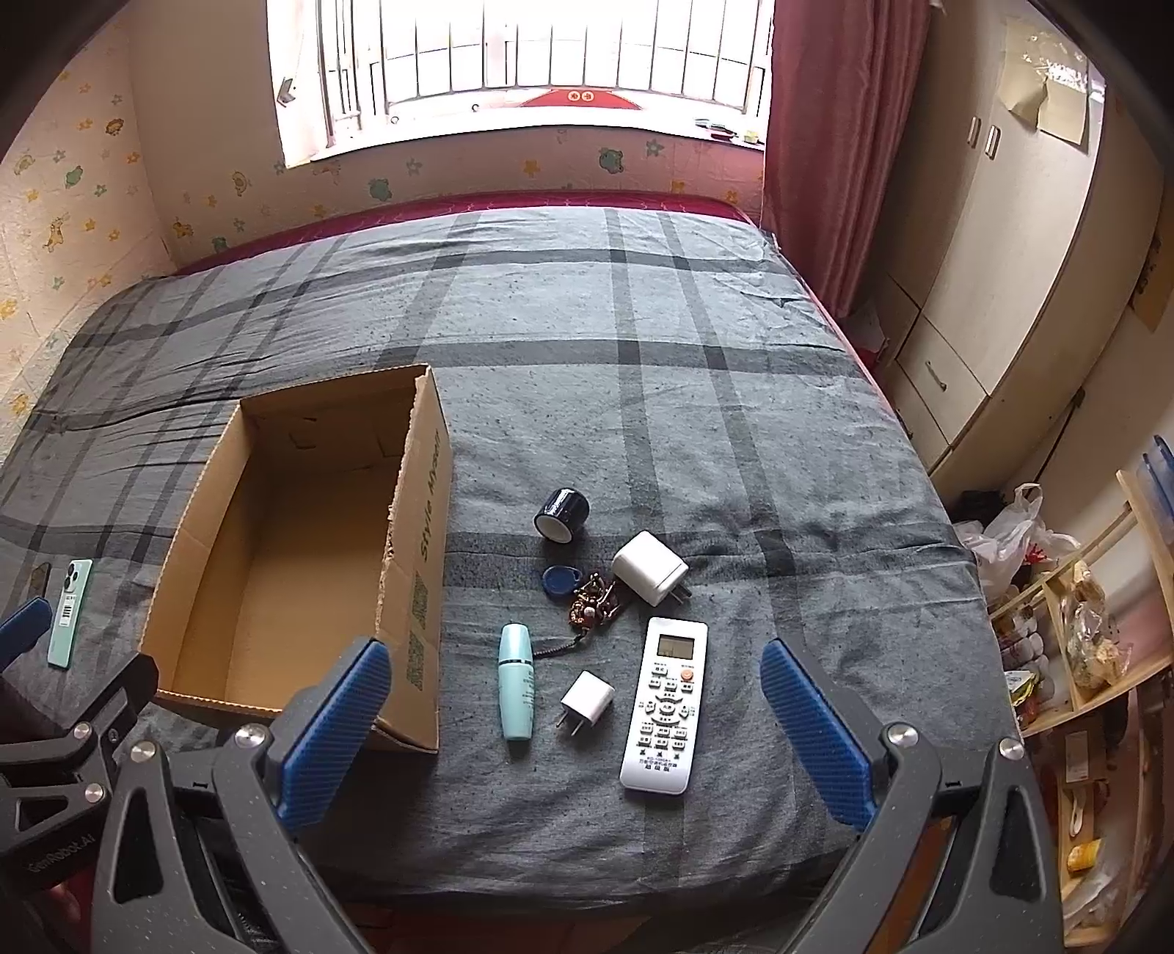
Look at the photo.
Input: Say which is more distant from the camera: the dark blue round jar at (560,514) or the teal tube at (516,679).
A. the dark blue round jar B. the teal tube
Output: A
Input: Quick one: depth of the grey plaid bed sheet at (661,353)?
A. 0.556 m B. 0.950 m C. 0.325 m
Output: A
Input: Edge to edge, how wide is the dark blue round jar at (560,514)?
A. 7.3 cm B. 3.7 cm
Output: B
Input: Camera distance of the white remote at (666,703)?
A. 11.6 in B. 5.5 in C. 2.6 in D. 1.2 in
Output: A
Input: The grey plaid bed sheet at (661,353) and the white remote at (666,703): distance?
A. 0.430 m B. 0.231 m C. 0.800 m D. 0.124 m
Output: A
